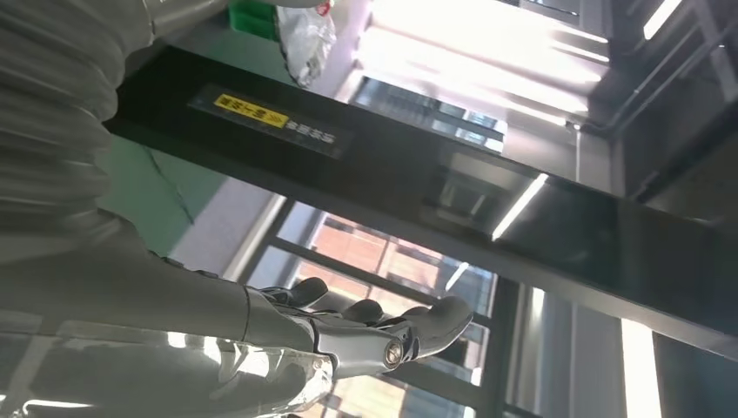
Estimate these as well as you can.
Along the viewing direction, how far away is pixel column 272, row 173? Approximately 15.5 in.
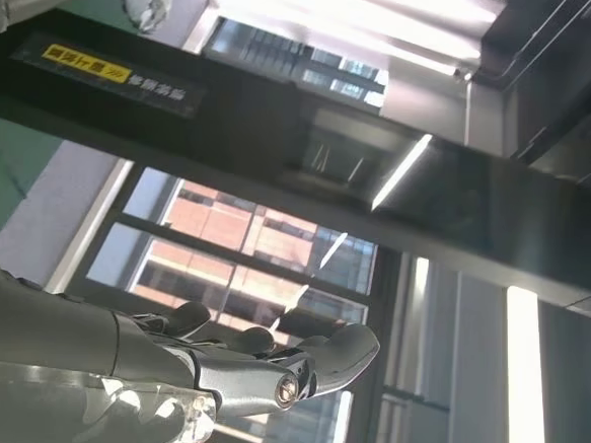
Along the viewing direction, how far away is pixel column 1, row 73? Approximately 15.7 in.
